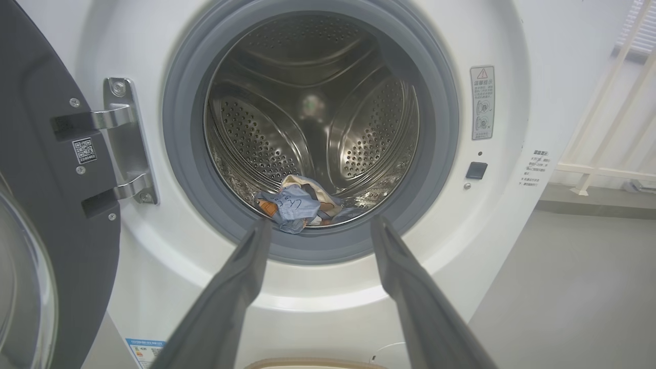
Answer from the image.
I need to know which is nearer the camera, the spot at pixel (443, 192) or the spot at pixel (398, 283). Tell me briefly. Should be the spot at pixel (398, 283).
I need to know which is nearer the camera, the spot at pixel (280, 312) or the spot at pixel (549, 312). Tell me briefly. Should be the spot at pixel (280, 312).
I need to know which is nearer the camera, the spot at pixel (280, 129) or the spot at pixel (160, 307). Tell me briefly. Should be the spot at pixel (160, 307).
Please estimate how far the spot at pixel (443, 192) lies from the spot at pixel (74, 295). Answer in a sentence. It's about 16.2 inches.
